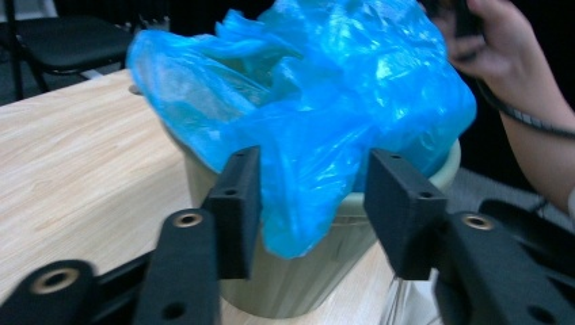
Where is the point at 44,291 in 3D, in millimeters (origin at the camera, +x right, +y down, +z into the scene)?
(-43, 23, 52)

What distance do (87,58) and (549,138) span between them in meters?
1.17

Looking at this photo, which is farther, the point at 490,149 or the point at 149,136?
the point at 490,149

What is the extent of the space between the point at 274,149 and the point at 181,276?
0.07 m

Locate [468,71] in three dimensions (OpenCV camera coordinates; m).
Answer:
(0.230, -0.117, 0.371)

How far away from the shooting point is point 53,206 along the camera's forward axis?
33.2 centimetres

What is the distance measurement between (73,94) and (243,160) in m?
0.55

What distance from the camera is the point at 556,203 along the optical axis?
39.1 centimetres

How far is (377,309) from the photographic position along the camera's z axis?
1.014ft

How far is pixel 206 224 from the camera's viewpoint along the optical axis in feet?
0.22

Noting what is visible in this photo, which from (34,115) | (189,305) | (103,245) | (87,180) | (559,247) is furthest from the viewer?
(34,115)

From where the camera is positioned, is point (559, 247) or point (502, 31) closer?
point (502, 31)

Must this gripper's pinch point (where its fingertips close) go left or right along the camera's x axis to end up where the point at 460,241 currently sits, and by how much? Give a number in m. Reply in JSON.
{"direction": "right", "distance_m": 0.027}

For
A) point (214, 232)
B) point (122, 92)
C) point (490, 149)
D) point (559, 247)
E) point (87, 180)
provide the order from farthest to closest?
point (490, 149) → point (122, 92) → point (559, 247) → point (87, 180) → point (214, 232)

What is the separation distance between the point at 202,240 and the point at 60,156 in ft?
1.43

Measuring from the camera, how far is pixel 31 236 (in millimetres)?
302

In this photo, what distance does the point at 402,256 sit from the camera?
0.08 metres

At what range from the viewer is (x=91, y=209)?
1.109ft

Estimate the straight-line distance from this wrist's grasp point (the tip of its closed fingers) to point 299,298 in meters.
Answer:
0.17

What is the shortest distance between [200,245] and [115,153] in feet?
1.37

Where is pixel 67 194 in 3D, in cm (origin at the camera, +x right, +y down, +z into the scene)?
(-26.2, 3.7, 34.8)

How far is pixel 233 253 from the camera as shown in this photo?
0.08 metres

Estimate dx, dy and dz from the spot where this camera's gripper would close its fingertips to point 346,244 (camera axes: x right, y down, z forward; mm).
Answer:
(29, 45, 77)

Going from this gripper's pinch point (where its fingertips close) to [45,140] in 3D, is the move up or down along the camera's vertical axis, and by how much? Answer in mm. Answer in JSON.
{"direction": "up", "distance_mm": 39}

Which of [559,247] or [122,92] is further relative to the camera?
[122,92]

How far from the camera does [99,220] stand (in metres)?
0.33

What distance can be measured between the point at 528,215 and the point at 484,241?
1.683 ft
